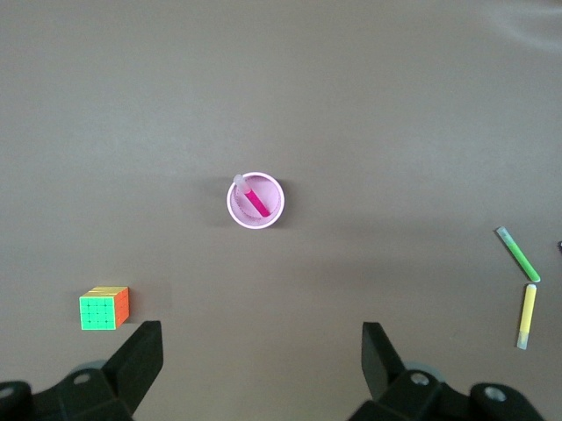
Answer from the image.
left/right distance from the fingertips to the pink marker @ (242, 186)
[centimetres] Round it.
Left: 5 centimetres.
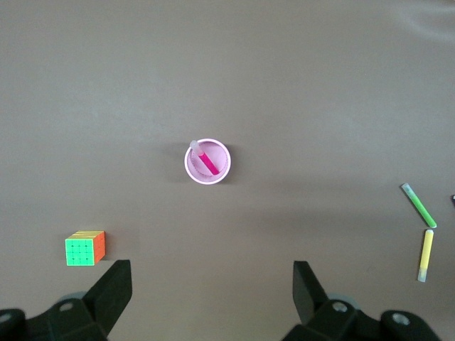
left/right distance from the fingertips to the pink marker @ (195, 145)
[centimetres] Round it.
Left: 6 centimetres.
